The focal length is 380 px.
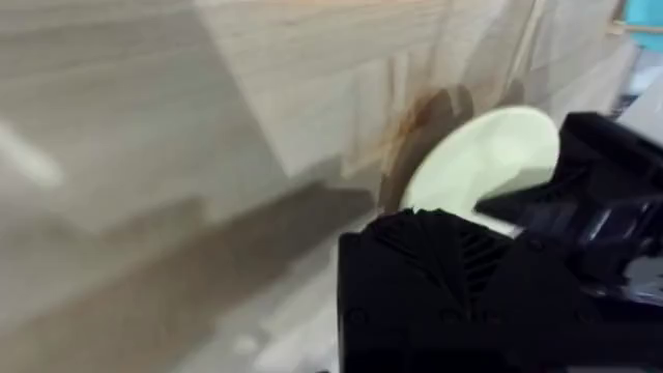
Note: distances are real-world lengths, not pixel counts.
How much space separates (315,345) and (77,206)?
0.174 m

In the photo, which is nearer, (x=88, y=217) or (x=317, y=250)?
(x=88, y=217)

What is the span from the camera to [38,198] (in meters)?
0.090

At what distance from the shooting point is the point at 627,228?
22.6 cm

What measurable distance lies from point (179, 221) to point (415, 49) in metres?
0.132

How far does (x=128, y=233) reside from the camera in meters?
0.111

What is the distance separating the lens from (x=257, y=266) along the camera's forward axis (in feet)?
0.530

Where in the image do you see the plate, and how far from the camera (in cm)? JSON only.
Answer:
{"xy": [486, 155], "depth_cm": 21.1}

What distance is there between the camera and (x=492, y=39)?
242 mm

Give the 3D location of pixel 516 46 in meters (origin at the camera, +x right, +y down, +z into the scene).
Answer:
(0.140, -0.107, 0.280)

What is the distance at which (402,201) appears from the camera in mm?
201

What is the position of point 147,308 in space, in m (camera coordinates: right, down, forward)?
(-0.062, 0.040, 0.129)

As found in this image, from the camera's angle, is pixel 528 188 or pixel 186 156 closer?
pixel 186 156

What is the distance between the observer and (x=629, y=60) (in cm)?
85.0

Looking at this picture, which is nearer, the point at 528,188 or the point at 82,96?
the point at 82,96

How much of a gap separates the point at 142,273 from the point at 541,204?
0.217 meters

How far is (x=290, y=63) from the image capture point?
0.415 ft

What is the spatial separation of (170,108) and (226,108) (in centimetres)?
1.8
